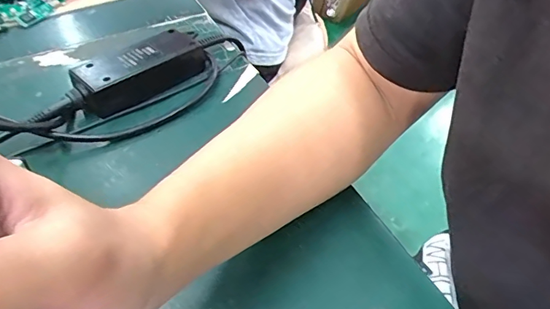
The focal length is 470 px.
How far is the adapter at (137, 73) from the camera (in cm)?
44.3
